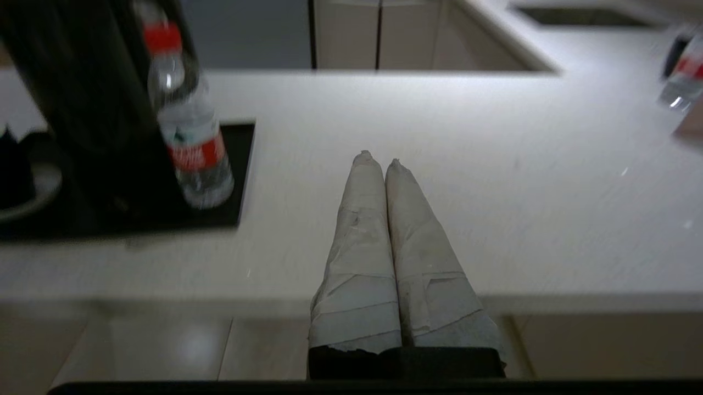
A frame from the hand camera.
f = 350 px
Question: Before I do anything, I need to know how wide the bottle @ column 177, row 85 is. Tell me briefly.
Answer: About 5.8 centimetres across.

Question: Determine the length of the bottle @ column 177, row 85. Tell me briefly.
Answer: Roughly 21.0 centimetres.

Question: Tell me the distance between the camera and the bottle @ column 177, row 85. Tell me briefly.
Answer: That's 35.7 centimetres.

